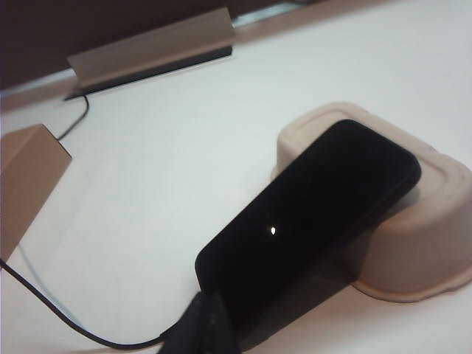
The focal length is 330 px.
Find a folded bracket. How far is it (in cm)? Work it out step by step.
Position in the image: (148, 52)
Edge pixels: (78, 79), (234, 28)
Apparent size = sqrt((234 - 78)^2 + (79 - 28)^2) = 164 px
True size: about 37.4 cm
Depth = focal length * true size / apparent size = 330 * 37.4 / 164 = 75.3 cm
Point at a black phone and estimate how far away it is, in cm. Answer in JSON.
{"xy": [310, 220], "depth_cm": 21.7}
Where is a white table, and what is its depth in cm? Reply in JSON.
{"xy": [184, 147], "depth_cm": 43.2}
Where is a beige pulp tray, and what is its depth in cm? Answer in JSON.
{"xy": [421, 251], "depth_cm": 20.5}
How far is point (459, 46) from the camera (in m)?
0.419
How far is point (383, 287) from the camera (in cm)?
22.2
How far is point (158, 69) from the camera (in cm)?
67.9
